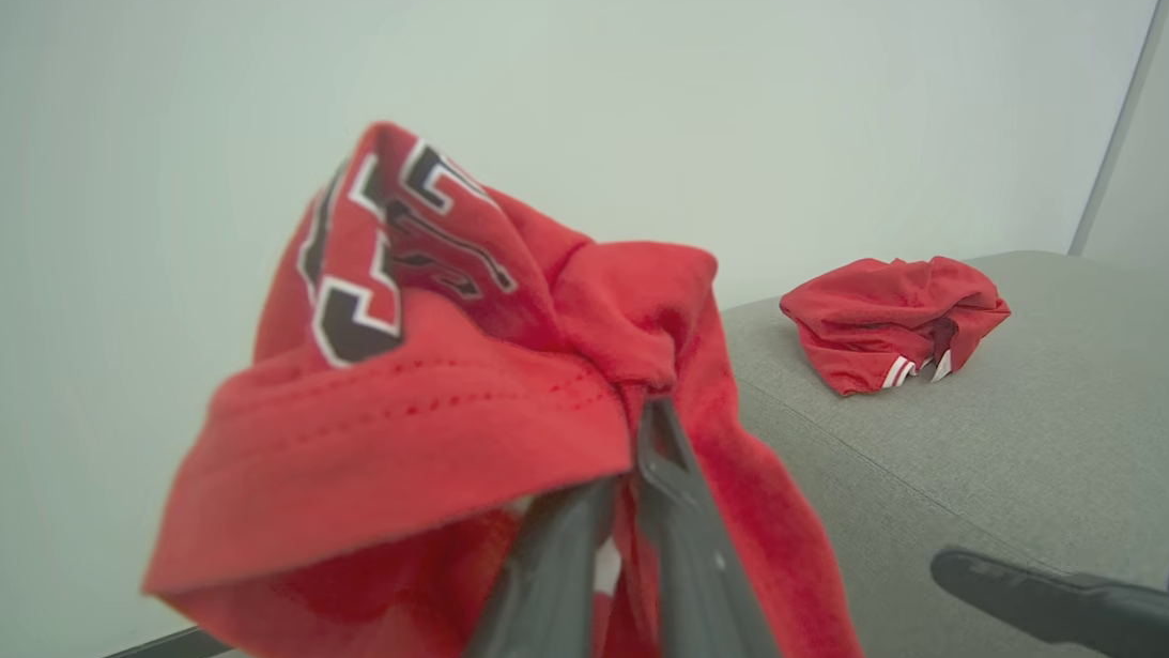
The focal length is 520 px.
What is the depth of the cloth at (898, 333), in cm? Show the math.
Real size ≈ 11.6 cm
Opposite edges: (886, 264), (906, 376)
Apparent size = √((906 - 886)² + (376 - 264)²) = 114 px
Depth = focal length · real size / apparent size = 520 · 11.6 / 114 = 52.9 cm
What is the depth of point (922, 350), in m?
0.518
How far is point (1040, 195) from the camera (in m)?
1.196
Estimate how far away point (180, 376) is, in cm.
47.8
